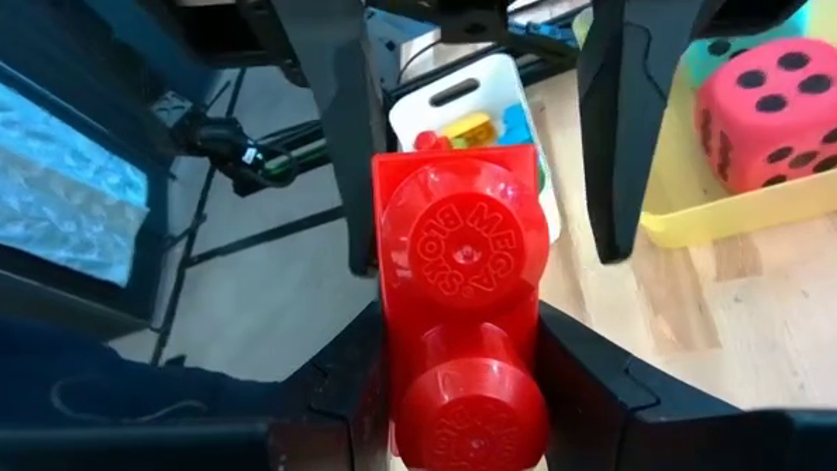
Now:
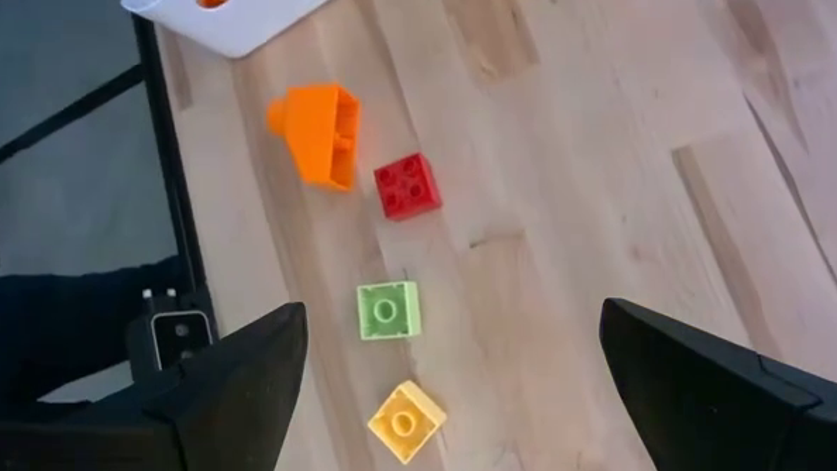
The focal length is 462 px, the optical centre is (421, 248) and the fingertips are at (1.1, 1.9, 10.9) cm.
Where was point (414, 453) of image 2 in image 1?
out of view
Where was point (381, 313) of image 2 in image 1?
out of view
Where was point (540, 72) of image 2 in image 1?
[721, 355]
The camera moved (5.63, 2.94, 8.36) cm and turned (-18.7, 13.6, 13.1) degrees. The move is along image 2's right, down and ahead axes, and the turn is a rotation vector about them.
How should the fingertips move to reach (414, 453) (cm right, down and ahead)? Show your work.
Same point in image 1: out of view, so can't triangulate
Estimated depth ≈ 27.8 cm
Right of the camera = (x - centre x) × depth / focal length = (414 - 421) × 27.8 / 462 = -0.4 cm
Down from the camera = (y - centre y) × depth / focal length = (453 - 248) × 27.8 / 462 = 12.3 cm
From the fingertips = (right, down, depth) - fingertips = (-0.4, 12.3, 27.8) - (1.1, 1.9, 10.9) = (-1.5, 10.4, 16.9) cm
If I closed now, would that point be between the fingertips? no
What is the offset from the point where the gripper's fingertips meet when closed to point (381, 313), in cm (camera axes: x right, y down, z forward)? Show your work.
Same point in image 1: out of view, so can't triangulate
Estimated depth ≈ 27.3 cm
Right of the camera = (x - centre x) × depth / focal length = (381 - 421) × 27.3 / 462 = -2.4 cm
Down from the camera = (y - centre y) × depth / focal length = (313 - 248) × 27.3 / 462 = 3.8 cm
From the fingertips = (right, down, depth) - fingertips = (-2.4, 3.8, 27.3) - (1.1, 1.9, 10.9) = (-3.5, 1.9, 16.4) cm
If I closed now, would that point be between the fingertips? no
